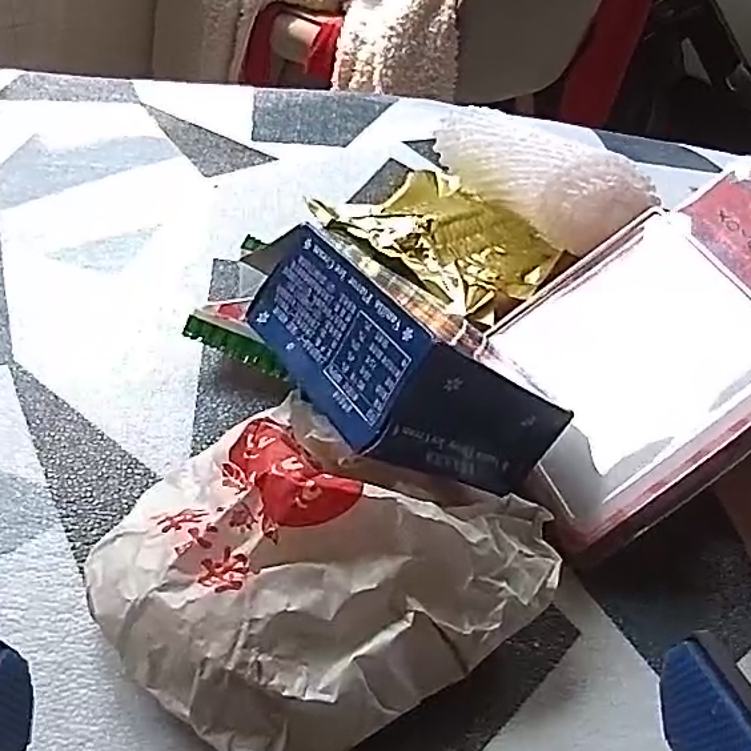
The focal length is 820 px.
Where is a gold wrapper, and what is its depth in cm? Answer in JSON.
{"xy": [468, 249], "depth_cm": 39.2}
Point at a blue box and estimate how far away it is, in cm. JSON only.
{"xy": [401, 394], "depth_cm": 22.4}
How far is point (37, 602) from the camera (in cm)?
23.7
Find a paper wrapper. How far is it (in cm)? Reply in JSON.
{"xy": [282, 598], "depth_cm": 20.7}
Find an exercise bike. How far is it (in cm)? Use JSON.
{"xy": [690, 88], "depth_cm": 120.6}
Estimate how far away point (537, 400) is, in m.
0.253
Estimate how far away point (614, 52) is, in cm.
103.2
